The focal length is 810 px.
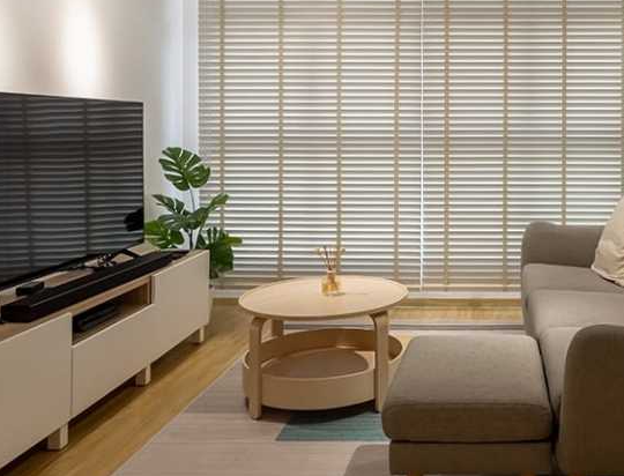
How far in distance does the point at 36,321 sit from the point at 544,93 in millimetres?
3897

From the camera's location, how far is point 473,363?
2.61 meters

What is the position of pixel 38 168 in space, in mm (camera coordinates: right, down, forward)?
(-1108, -288, 3325)

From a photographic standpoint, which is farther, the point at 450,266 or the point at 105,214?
the point at 450,266

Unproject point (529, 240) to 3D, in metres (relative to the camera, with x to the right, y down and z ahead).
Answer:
(1.24, 0.02, 4.56)

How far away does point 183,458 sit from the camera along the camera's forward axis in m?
3.09

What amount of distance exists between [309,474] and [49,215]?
4.96 ft

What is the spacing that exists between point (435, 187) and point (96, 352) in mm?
3003

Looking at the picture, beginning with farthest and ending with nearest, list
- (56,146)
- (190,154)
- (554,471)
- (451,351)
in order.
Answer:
(190,154), (56,146), (451,351), (554,471)

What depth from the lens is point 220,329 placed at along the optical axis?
5.08 metres

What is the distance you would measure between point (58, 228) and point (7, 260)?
0.38 metres

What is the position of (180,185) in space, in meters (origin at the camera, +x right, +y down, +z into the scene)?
(-0.83, -0.34, 5.18)

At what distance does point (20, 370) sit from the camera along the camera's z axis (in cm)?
282

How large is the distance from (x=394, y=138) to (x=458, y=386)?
137 inches

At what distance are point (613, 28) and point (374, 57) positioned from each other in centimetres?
168

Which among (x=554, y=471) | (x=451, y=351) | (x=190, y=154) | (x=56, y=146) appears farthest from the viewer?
(x=190, y=154)

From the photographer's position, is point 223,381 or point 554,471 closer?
point 554,471

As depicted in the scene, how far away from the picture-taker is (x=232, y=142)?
19.1 feet

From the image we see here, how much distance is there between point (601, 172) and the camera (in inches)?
219

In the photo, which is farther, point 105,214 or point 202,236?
point 202,236

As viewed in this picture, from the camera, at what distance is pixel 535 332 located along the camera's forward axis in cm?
342

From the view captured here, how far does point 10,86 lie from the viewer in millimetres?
3614

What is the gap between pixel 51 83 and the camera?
398 cm
